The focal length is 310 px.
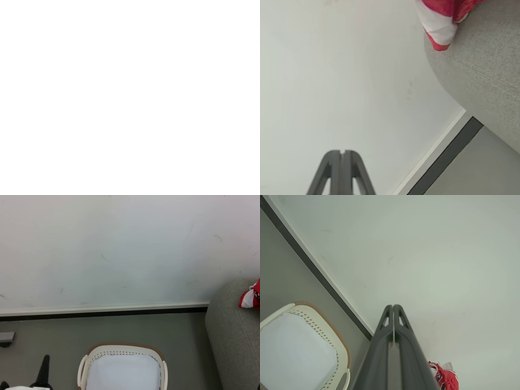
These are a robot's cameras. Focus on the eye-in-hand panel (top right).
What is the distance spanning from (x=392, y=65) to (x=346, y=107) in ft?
0.404

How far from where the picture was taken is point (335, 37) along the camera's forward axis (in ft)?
1.842

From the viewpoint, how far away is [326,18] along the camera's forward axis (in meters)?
0.546

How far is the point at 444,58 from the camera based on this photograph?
1.300 feet

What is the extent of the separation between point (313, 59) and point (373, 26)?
12.5 centimetres

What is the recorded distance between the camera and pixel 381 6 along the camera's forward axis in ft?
1.862

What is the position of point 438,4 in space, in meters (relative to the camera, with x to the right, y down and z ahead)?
(0.045, -0.090, 0.318)

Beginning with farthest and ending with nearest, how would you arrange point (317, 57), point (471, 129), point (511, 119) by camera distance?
point (471, 129), point (317, 57), point (511, 119)

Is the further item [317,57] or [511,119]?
[317,57]

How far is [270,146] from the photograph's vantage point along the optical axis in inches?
23.31

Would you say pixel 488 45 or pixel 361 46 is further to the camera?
pixel 361 46

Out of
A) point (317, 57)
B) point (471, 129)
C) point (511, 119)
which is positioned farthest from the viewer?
point (471, 129)

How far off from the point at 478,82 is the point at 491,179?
0.384 metres

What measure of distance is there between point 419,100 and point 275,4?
1.106 feet

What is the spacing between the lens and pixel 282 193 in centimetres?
63.6

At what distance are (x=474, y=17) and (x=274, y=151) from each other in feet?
1.509

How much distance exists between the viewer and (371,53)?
0.592m

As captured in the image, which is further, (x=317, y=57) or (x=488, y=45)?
(x=317, y=57)

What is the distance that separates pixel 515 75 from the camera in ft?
0.886

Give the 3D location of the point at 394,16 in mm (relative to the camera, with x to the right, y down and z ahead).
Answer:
(5, -147, 581)

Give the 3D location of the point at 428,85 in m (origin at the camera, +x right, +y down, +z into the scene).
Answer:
(0.075, -0.024, 0.652)

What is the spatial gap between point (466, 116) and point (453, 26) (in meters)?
0.390

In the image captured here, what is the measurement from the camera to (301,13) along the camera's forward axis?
530 millimetres
